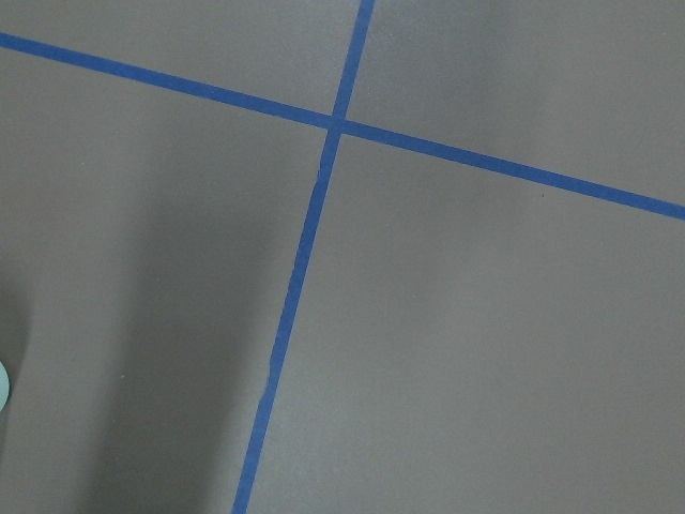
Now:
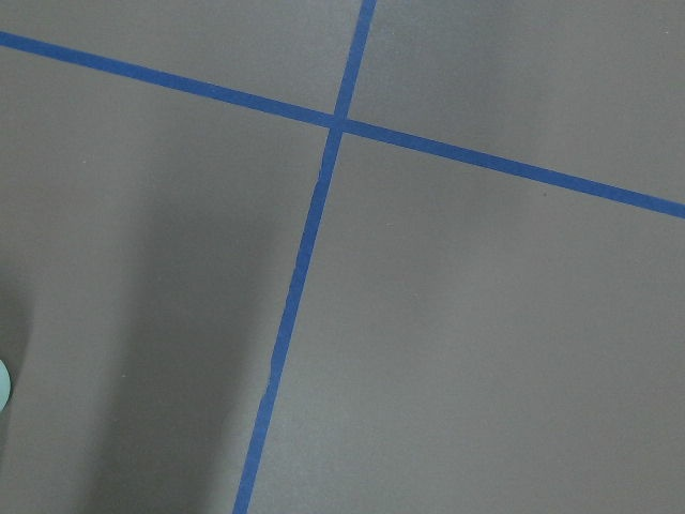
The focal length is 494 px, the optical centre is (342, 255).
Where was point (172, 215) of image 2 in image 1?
[171, 216]
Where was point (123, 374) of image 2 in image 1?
[122, 374]
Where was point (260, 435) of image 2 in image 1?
[259, 435]
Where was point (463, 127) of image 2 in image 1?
[462, 129]
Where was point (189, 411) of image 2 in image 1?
[188, 412]
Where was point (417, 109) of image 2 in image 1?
[416, 110]
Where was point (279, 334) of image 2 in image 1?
[278, 335]
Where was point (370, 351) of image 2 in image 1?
[369, 352]
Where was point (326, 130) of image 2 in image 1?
[325, 130]
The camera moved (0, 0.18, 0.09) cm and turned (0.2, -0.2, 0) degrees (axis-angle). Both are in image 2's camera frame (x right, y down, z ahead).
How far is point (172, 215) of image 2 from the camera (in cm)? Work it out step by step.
Same point in image 1: (171, 216)
Lens distortion: small
With the camera's turn undone = (171, 216) rotated by (-0.2, 0.2, 0) degrees = (173, 218)
Shift in y = 218 - 215 = 3 px, too small to triangulate
Depth ≈ 35.5 cm
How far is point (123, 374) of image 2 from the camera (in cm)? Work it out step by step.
Same point in image 1: (122, 374)
Lens distortion: small
With the camera's turn undone = (122, 374) rotated by (-0.2, 0.2, 0) degrees = (124, 376)
Shift in y = 376 - 374 = 2 px, too small to triangulate
Depth ≈ 35.3 cm
